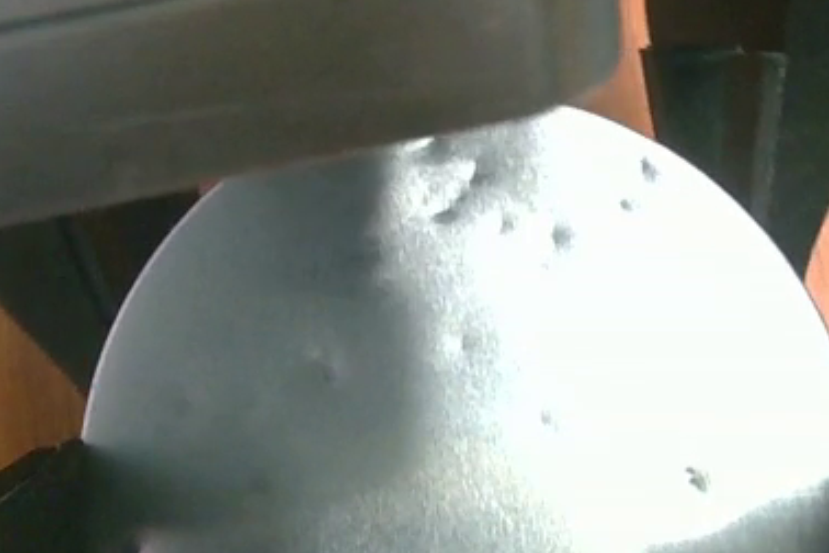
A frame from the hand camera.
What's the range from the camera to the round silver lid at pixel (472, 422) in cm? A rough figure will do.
Its depth is about 9 cm.

